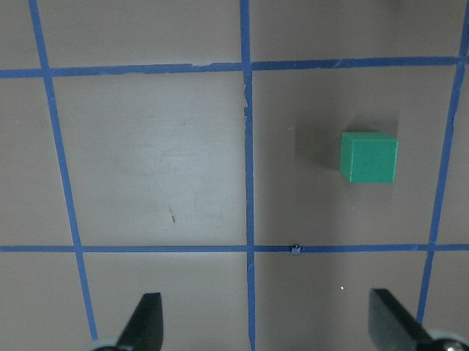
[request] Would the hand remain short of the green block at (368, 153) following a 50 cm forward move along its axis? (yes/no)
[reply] no
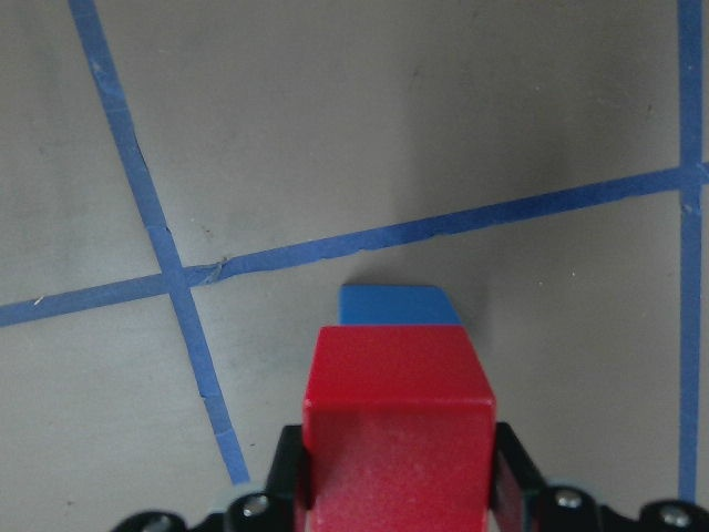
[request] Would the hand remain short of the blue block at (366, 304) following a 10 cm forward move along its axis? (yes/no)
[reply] no
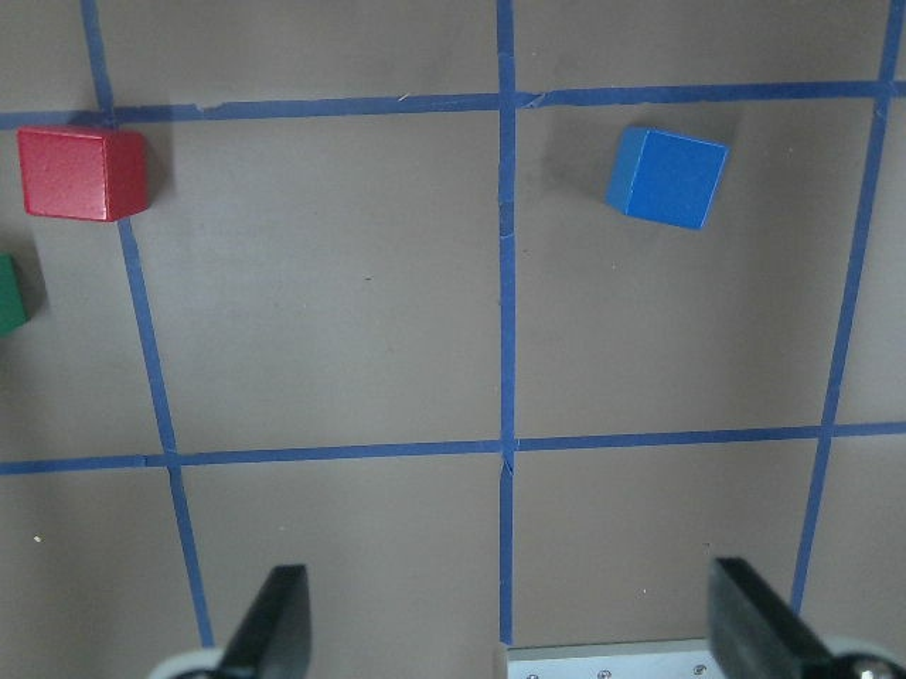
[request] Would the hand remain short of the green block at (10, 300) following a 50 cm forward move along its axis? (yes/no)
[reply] no
